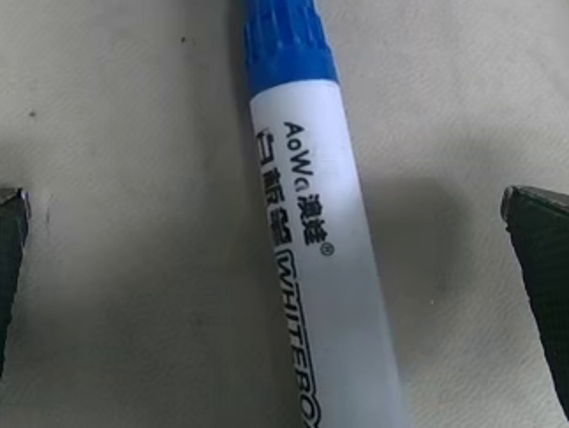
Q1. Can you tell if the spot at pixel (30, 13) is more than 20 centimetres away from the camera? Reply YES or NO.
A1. NO

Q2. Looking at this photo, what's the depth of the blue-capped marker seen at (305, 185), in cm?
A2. Around 9.6 centimetres.

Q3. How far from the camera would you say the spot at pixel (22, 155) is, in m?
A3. I'd estimate 0.103 metres.

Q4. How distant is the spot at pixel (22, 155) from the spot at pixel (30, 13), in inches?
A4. Just about 1.0 inches.

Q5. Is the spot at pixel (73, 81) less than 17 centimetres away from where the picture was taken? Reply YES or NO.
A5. YES

